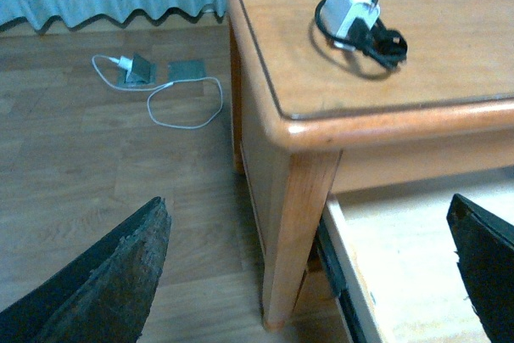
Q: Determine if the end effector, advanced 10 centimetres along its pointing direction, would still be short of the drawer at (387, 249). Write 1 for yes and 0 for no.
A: 1
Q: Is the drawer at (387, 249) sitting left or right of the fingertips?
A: right
